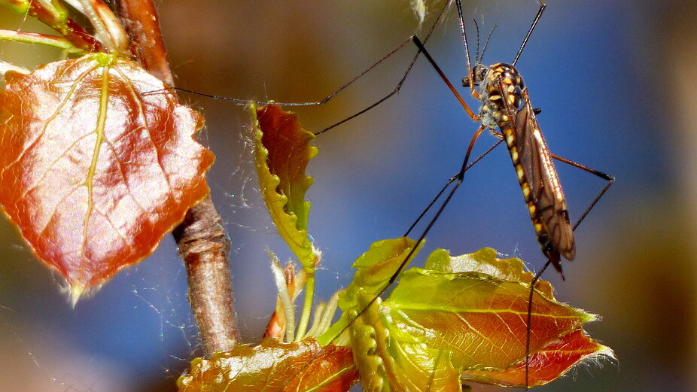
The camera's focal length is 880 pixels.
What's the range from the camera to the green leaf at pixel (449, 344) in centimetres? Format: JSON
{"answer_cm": 6.4}

